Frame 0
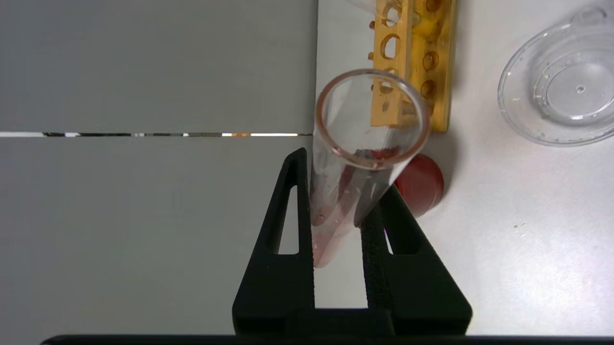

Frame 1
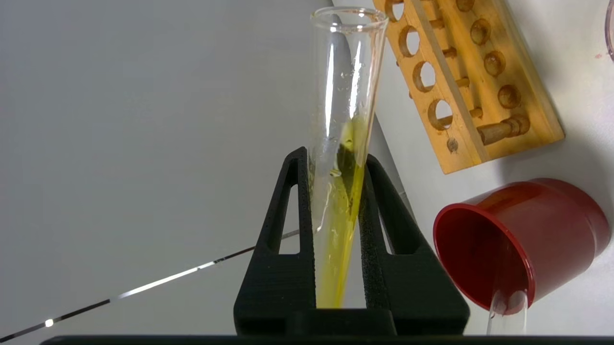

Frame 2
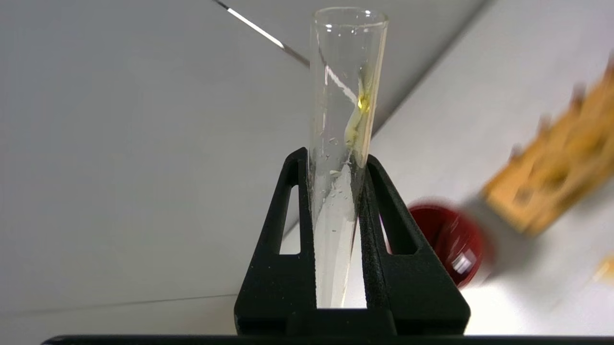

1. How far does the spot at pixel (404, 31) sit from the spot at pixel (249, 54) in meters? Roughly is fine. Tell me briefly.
Around 0.18m, point to point.
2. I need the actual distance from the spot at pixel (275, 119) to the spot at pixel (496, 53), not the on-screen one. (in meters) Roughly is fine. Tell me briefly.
My estimate is 0.27m.
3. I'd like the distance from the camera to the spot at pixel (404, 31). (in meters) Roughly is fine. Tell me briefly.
That's 0.35m.
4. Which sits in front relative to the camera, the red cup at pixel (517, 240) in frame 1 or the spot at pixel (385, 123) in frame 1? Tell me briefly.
Should be the red cup at pixel (517, 240) in frame 1.
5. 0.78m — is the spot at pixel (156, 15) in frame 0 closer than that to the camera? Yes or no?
Yes.
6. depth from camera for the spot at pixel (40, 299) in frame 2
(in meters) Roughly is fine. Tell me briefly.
0.37m.
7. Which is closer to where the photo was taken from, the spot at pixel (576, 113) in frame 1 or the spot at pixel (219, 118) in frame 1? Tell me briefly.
The spot at pixel (576, 113) in frame 1, it seems.
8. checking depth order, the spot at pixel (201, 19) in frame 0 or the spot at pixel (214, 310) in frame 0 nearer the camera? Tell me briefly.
The spot at pixel (201, 19) in frame 0 is nearer.
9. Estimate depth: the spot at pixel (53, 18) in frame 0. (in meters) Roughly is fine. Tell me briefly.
It's 0.29m away.
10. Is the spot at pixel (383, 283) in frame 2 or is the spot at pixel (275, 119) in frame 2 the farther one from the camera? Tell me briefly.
The spot at pixel (275, 119) in frame 2 is more distant.
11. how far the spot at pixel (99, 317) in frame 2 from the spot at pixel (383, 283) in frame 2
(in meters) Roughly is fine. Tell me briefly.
Close to 0.53m.
